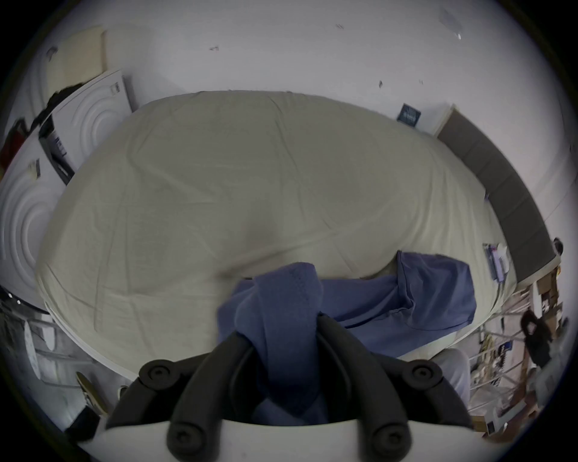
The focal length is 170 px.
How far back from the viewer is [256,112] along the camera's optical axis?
1.565 ft

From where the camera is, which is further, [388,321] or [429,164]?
[429,164]

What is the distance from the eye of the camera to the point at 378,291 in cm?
20.5

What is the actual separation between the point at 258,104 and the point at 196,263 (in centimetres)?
59.8

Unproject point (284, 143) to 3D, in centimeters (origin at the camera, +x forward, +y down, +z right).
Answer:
(38.3, -21.7, -1.2)

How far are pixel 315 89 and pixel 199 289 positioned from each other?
3.621 feet

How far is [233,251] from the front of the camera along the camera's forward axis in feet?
0.78

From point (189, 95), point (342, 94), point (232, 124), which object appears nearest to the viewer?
point (232, 124)

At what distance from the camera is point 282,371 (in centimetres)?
6.2

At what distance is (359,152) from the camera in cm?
39.9

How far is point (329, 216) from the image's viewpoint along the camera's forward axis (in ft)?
0.93

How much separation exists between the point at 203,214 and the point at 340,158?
1.053 feet

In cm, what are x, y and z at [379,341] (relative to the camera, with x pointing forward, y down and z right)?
(17.2, 14.2, 11.6)

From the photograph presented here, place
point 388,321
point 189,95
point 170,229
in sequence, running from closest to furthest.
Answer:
point 388,321 → point 170,229 → point 189,95

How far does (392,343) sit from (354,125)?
61.3cm

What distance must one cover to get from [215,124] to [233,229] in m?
0.39

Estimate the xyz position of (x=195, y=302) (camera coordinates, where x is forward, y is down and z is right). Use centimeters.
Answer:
(19.9, 9.6, -12.8)

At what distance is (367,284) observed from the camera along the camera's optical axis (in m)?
0.21

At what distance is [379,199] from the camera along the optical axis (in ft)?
1.05

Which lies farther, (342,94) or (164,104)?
(342,94)

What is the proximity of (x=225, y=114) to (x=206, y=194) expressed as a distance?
14.80 inches

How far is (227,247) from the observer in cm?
24.1

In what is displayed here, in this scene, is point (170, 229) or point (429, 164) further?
point (429, 164)
